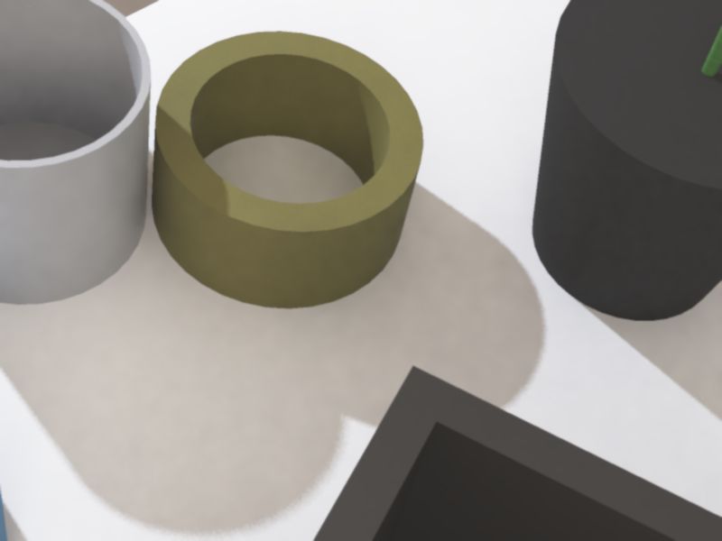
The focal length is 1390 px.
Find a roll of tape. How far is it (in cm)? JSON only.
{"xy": [295, 105], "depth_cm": 57.1}
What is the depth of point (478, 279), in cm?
55.6
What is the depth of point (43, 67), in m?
0.541
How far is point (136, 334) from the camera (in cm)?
51.7
